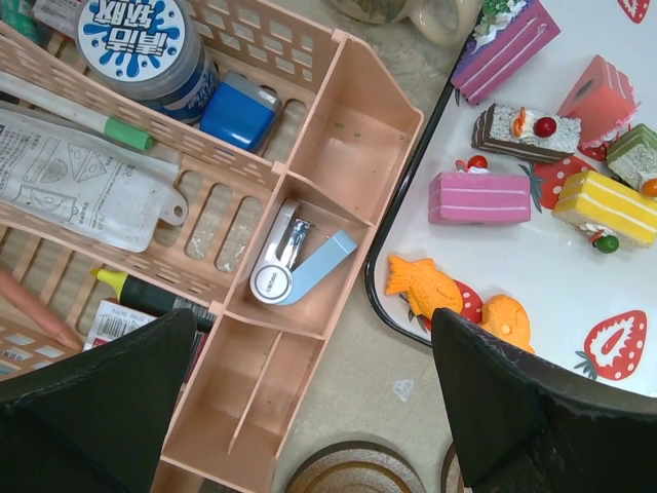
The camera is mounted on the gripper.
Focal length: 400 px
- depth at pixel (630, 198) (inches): 11.2
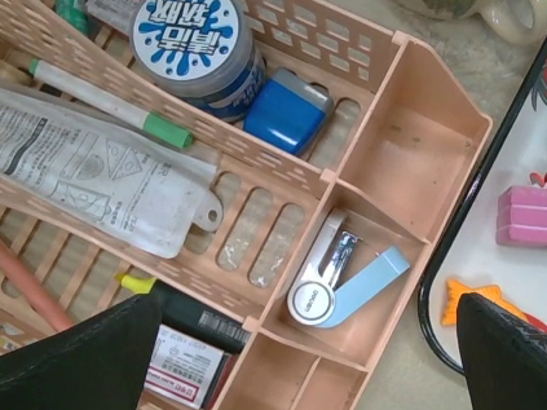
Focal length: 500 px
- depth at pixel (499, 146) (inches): 12.0
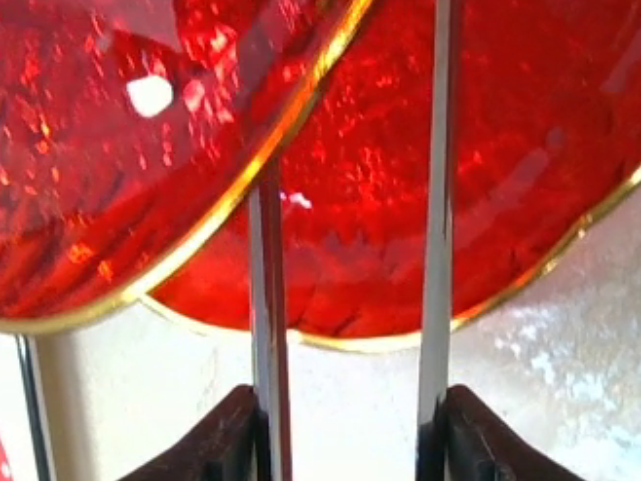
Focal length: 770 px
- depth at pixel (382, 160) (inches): 9.2
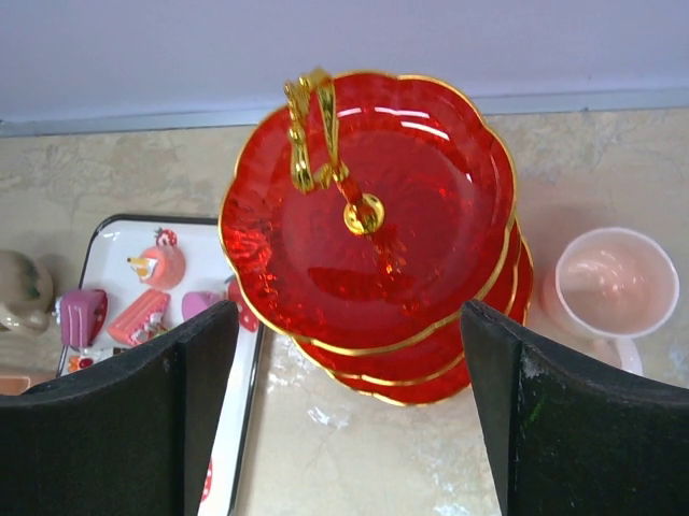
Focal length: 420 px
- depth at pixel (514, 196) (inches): 7.9
